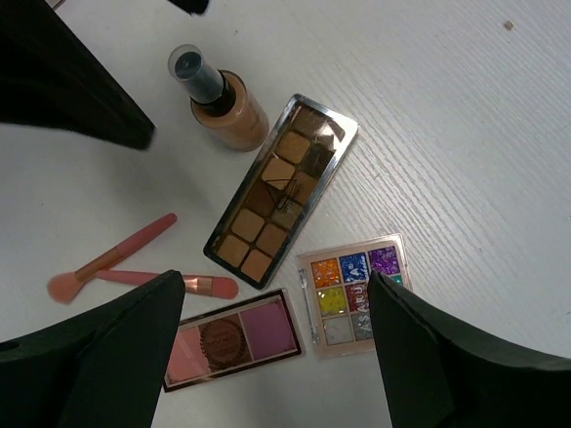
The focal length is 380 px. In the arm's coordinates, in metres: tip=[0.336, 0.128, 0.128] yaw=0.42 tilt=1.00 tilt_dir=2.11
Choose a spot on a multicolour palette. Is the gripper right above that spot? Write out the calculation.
Multicolour palette: pixel (335, 274)
Where the gripper would land: (311, 279)
Error right in the image: about 0.016 m
Error up in the image: about 0.004 m
Image right, in the arm's axes = (cos(yaw), sin(yaw)) = (cos(0.42), sin(0.42)) = (0.913, 0.408)
Image up, in the arm's axes = (-sin(yaw), cos(yaw)) = (-0.408, 0.913)
Move = error right * image right + error up * image up = 0.016 * (0.913, 0.408) + 0.004 * (-0.408, 0.913) = (0.013, 0.010) m
Goal = tip + move = (0.336, 0.128) + (0.013, 0.010) = (0.349, 0.138) m
Distance to move = sqrt(0.013^2 + 0.010^2) = 0.016 m
Lined up (within 0.02 m)? 0.016 < 0.02, so yes
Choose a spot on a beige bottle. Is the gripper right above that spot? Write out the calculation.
Beige bottle: pixel (224, 106)
Where the gripper would land: (311, 279)
Error right in the image: about -0.042 m
Error up in the image: about 0.099 m
Image right, in the arm's axes = (cos(yaw), sin(yaw)) = (cos(0.42), sin(0.42)) = (0.913, 0.408)
Image up, in the arm's axes = (-sin(yaw), cos(yaw)) = (-0.408, 0.913)
Move = error right * image right + error up * image up = -0.042 * (0.913, 0.408) + 0.099 * (-0.408, 0.913) = (-0.079, 0.073) m
Goal = tip + move = (0.336, 0.128) + (-0.079, 0.073) = (0.257, 0.201) m
Distance to move = sqrt((-0.079)^2 + 0.073^2) = 0.108 m
Lined up (within 0.02 m)? 0.108 >= 0.02, so no
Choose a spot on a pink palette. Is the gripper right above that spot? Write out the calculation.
Pink palette: pixel (248, 334)
Where the gripper would land: (311, 279)
Error right in the image: about -0.043 m
Error up in the image: about -0.038 m
Image right, in the arm's axes = (cos(yaw), sin(yaw)) = (cos(0.42), sin(0.42)) = (0.913, 0.408)
Image up, in the arm's axes = (-sin(yaw), cos(yaw)) = (-0.408, 0.913)
Move = error right * image right + error up * image up = -0.043 * (0.913, 0.408) + (-0.038) * (-0.408, 0.913) = (-0.024, -0.052) m
Goal = tip + move = (0.336, 0.128) + (-0.024, -0.052) = (0.312, 0.076) m
Distance to move = sqrt((-0.024)^2 + (-0.052)^2) = 0.057 m
Lined up (within 0.02 m)? 0.057 >= 0.02, so no
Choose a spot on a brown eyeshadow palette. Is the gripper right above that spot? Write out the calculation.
Brown eyeshadow palette: pixel (296, 164)
Where the gripper would land: (311, 279)
Error right in the image: about -0.010 m
Error up in the image: about 0.079 m
Image right, in the arm's axes = (cos(yaw), sin(yaw)) = (cos(0.42), sin(0.42)) = (0.913, 0.408)
Image up, in the arm's axes = (-sin(yaw), cos(yaw)) = (-0.408, 0.913)
Move = error right * image right + error up * image up = -0.010 * (0.913, 0.408) + 0.079 * (-0.408, 0.913) = (-0.041, 0.068) m
Goal = tip + move = (0.336, 0.128) + (-0.041, 0.068) = (0.295, 0.196) m
Distance to move = sqrt((-0.041)^2 + 0.068^2) = 0.079 m
Lined up (within 0.02 m)? 0.079 >= 0.02, so no
